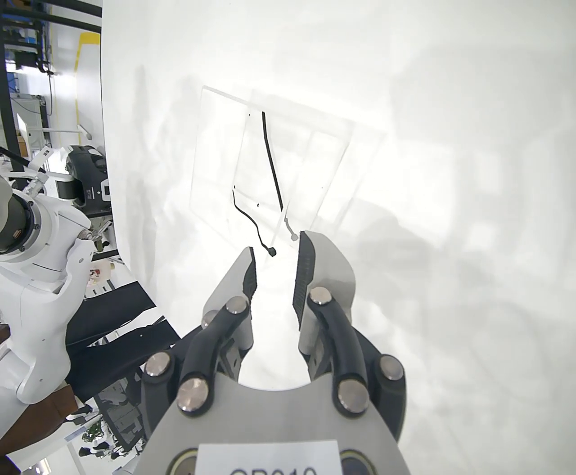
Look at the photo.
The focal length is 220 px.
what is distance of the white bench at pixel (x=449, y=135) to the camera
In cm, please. 10.1
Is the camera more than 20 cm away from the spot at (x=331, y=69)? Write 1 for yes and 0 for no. 0
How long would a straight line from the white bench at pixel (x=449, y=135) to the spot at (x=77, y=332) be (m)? 1.004
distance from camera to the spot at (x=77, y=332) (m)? 0.667
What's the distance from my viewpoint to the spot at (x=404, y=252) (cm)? 12.7
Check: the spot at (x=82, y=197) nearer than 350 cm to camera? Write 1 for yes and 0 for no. 1
